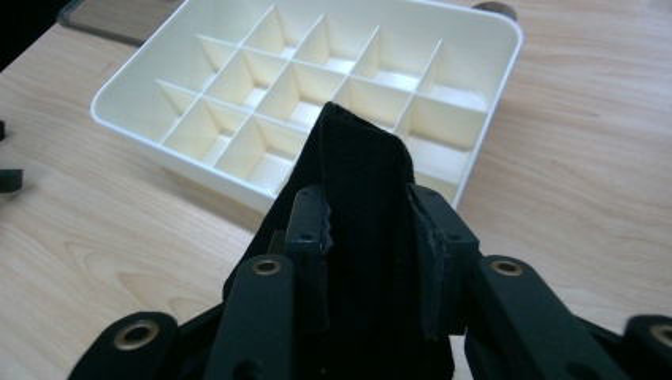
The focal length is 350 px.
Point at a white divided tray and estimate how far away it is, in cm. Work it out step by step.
Location: (217, 94)
Endpoints: (92, 106), (495, 106)
Apparent size = 495 - 92 = 403 px
Physical size: about 33.9 cm
Depth = focal length * physical size / apparent size = 350 * 33.9 / 403 = 29.4 cm
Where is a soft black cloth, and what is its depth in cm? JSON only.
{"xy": [371, 345], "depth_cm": 8.7}
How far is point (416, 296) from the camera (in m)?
0.09
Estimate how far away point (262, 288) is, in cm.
6.3
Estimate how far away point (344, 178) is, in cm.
9.6
